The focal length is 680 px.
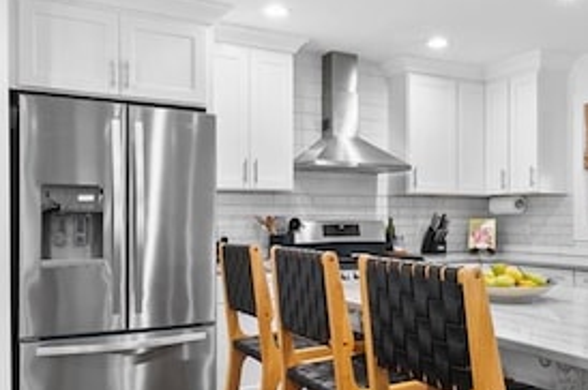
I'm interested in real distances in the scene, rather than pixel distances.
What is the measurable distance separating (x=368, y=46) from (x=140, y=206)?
6.88 ft

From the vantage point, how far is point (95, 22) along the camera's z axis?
373 cm

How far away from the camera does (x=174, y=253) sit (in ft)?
12.1

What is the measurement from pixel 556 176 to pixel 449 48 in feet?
4.12

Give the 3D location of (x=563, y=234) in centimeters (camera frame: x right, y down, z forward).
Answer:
(208, 30, 496)

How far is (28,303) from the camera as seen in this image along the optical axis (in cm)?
341

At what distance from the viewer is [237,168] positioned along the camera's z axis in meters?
4.41

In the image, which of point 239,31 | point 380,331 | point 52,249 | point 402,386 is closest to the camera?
point 380,331

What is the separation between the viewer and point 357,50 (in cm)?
496

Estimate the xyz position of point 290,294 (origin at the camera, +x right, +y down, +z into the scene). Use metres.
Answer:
(0.00, 0.30, 2.06)

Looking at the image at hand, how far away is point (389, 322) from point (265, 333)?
901mm

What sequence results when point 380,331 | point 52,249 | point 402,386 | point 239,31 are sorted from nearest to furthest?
point 380,331 → point 402,386 → point 52,249 → point 239,31

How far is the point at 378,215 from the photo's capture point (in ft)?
17.1

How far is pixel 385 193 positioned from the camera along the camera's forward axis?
525 cm

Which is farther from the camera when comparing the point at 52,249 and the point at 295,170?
the point at 295,170

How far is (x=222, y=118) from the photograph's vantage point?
438cm

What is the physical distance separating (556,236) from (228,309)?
330cm

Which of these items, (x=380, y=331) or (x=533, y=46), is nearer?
(x=380, y=331)

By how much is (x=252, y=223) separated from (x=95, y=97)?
56.2 inches

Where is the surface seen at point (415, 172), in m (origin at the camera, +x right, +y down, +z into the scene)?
(0.93, -0.17, 5.06)

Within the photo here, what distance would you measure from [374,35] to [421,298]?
11.2 feet

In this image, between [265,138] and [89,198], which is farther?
[265,138]

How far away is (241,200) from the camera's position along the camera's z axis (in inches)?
186
